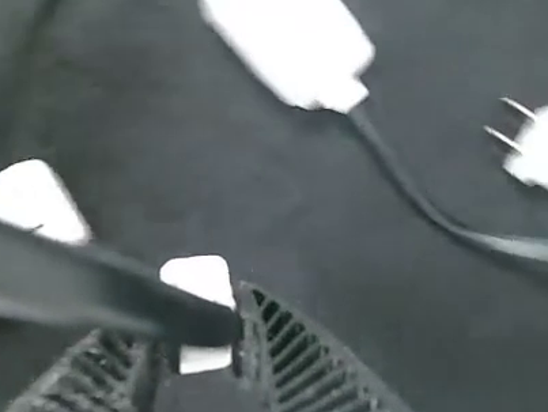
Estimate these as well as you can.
Quick one: depth of the point at (321, 70)? A rough figure will do. Tell me briefly.
Answer: The point at (321, 70) sits about 20 centimeters away.
Quick one: depth of the point at (358, 46)? A rough figure will do. Tell me briefly.
Answer: The point at (358, 46) sits about 21 centimeters away.
Quick one: depth of the point at (287, 339)? A rough figure will do. Tell me briefly.
Answer: The point at (287, 339) sits about 11 centimeters away.
Quick one: depth of the point at (23, 118)? A rough figure will do. Tell me briefly.
Answer: The point at (23, 118) sits about 21 centimeters away.
